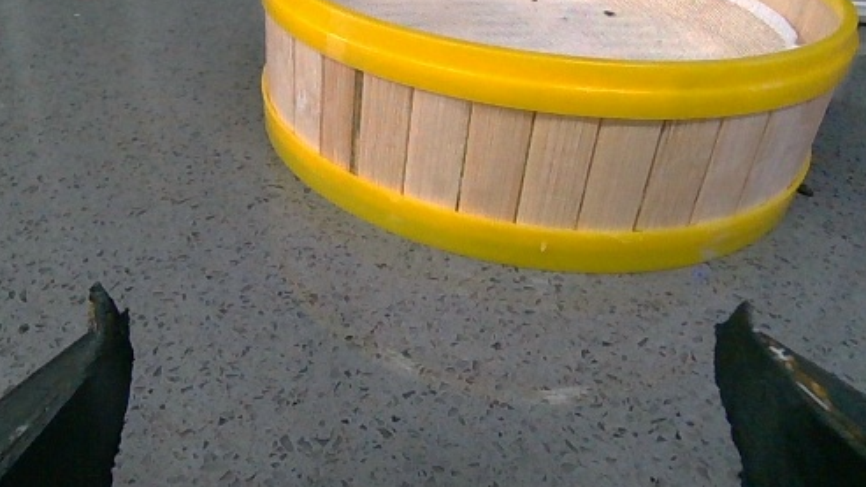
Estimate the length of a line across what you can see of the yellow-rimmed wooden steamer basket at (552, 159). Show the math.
Real span ≈ 18.0 cm
Edges: (268, 55), (819, 120)
Span in the image = √((819 − 268)² + (120 − 55)²) = 555 px
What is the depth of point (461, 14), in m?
0.335
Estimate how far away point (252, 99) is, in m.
0.308
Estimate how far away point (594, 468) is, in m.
0.156
